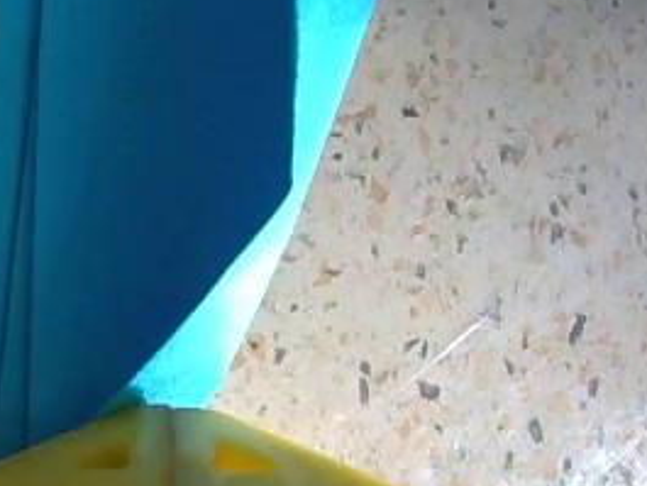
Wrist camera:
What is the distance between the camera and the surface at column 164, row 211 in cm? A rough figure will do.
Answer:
~8 cm
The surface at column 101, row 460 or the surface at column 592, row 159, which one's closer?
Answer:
the surface at column 101, row 460
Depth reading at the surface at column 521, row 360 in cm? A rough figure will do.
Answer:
~14 cm
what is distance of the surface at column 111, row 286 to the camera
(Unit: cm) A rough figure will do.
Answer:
~9 cm
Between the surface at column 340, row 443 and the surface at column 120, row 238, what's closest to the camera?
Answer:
the surface at column 120, row 238
